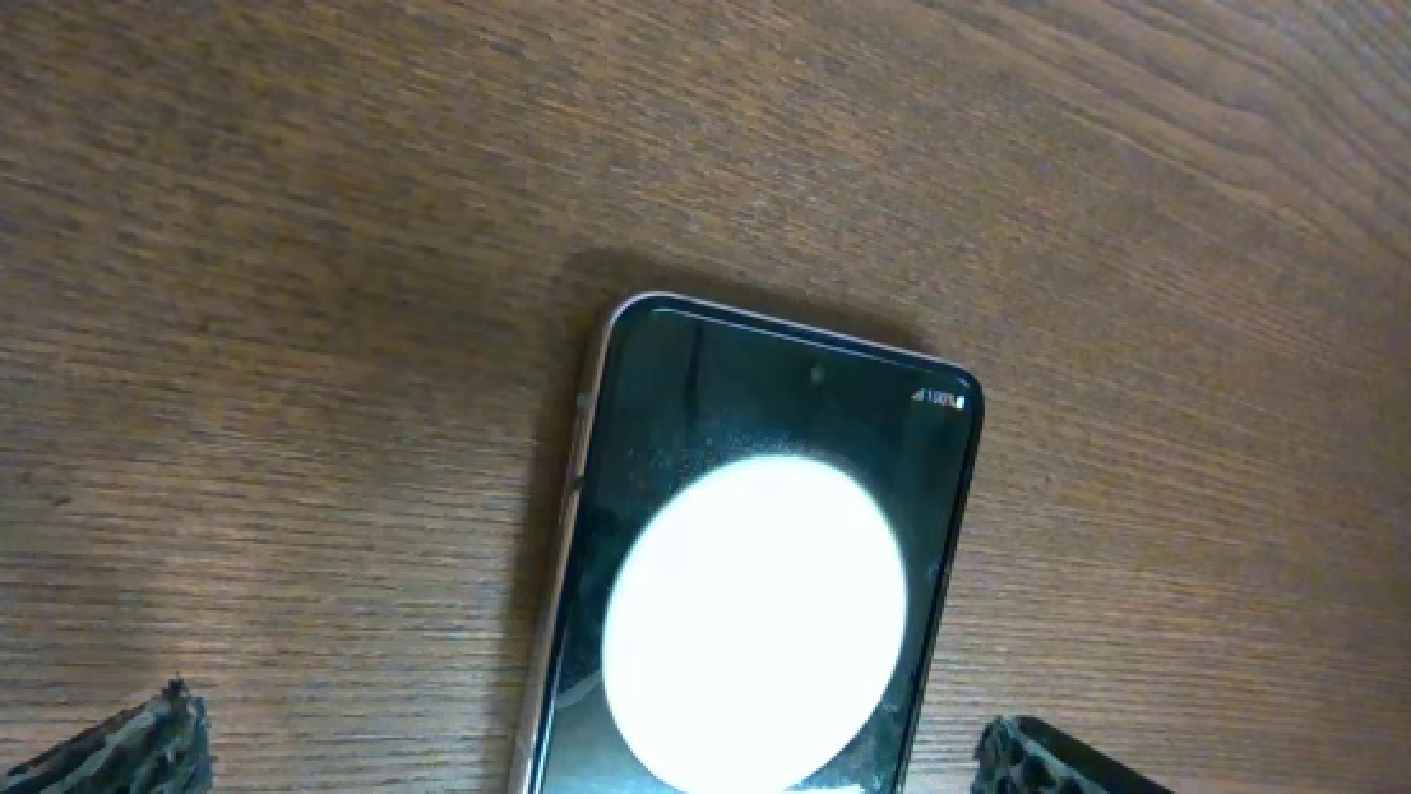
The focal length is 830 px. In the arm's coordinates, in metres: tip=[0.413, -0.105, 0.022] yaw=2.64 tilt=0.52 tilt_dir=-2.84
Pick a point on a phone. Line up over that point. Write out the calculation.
Phone: at (774, 435)
Where the gripper would land: (533, 679)
Offset right in the picture ≈ 0.036 m
Offset up in the picture ≈ 0.036 m
Picture right, in the arm's axes = (cos(yaw), sin(yaw)) = (cos(2.64), sin(2.64)) = (-0.877, 0.481)
Picture up, in the arm's axes = (-sin(yaw), cos(yaw)) = (-0.481, -0.877)
Move = offset right × picture right + offset up × picture up = 0.036 × (-0.877, 0.481) + 0.036 × (-0.481, -0.877) = (-0.049, -0.014) m
New position = tip + move = (0.413, -0.105) + (-0.049, -0.014) = (0.364, -0.119) m
Length of the move = √((-0.049)² + (-0.014)²) = 0.051 m
Lined up before the move (within 0.02 m)? 0.051 ≥ 0.02, so no
